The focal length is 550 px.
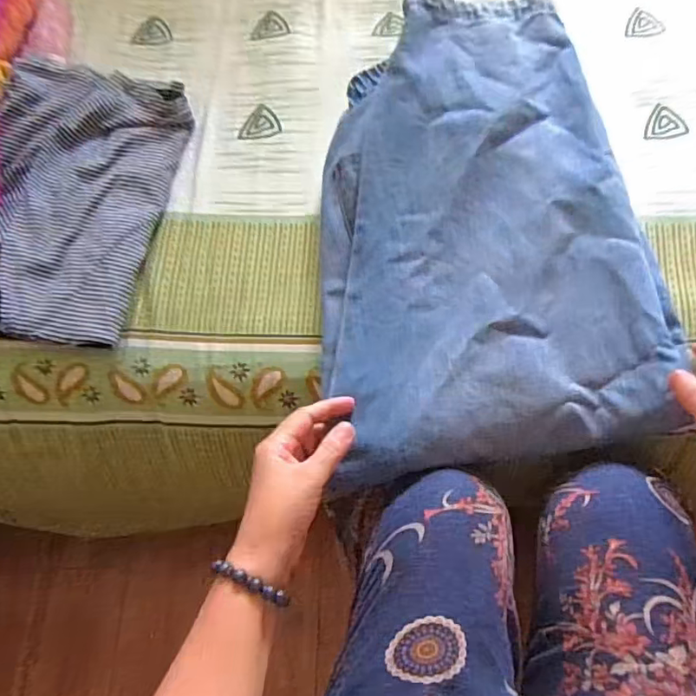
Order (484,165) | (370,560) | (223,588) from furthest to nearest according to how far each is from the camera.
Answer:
(484,165), (370,560), (223,588)

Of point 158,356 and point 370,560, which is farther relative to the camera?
point 158,356

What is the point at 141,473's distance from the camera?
24.13 inches

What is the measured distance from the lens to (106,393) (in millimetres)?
577

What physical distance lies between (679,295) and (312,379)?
1.207 ft

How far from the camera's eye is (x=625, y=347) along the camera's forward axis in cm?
46.2

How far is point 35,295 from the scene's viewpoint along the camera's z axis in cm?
57.8

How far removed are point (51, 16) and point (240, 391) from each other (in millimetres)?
516

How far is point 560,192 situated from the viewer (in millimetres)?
500

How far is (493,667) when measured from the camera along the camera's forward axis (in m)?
0.393

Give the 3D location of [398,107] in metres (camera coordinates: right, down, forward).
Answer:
(0.053, -0.225, 0.557)

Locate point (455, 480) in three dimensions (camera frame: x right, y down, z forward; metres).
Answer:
(0.094, 0.115, 0.452)

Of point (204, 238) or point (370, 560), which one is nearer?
point (370, 560)

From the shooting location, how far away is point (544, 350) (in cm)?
47.1

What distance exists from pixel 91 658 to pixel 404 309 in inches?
32.92

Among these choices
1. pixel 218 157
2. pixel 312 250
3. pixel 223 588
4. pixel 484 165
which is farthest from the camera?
pixel 218 157

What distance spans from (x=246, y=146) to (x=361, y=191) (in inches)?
6.92

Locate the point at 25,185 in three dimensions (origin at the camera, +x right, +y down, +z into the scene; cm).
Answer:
(-31.3, -15.5, 62.6)

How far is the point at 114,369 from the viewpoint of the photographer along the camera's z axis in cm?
56.9

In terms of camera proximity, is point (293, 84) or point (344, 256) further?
point (293, 84)

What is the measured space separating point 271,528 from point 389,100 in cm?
41.4

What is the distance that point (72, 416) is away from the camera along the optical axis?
58.8cm

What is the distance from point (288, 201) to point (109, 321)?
215 mm
